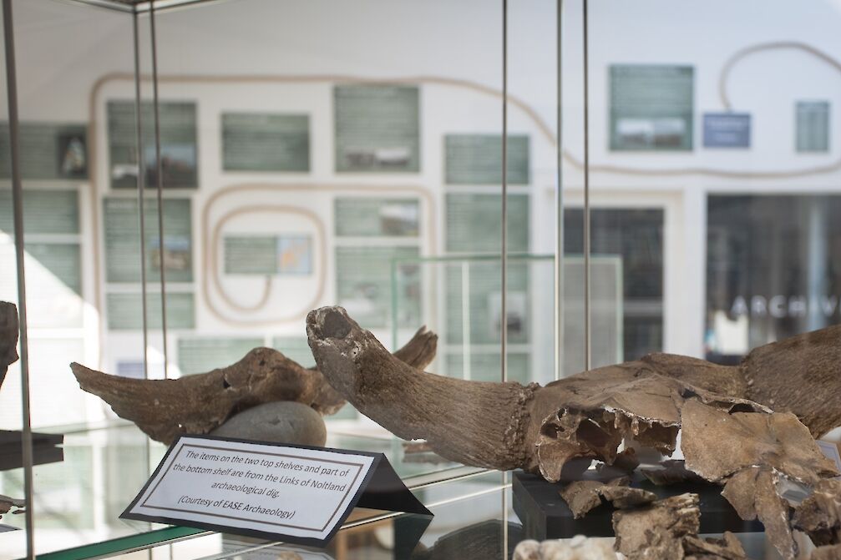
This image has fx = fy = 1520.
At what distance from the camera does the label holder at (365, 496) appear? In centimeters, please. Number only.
123.9

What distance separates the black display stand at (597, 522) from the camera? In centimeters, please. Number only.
119.0

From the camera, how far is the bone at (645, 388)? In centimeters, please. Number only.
124.3

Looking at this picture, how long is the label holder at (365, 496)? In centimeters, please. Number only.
23.5

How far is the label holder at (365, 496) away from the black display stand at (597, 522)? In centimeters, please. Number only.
19.6

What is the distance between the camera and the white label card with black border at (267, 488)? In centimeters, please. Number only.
120.2

